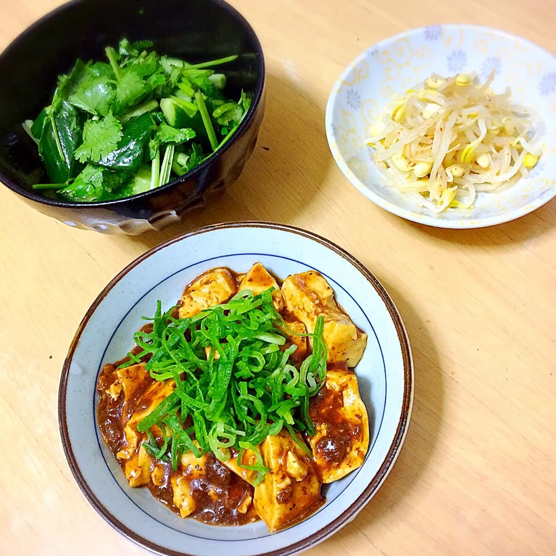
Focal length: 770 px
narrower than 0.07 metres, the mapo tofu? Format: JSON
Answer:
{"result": false}
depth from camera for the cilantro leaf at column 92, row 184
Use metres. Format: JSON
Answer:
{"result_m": 0.366}
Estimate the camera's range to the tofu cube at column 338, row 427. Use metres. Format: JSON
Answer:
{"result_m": 0.334}
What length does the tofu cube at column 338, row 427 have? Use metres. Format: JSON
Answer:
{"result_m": 0.047}
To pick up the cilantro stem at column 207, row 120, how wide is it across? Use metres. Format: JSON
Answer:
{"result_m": 0.004}
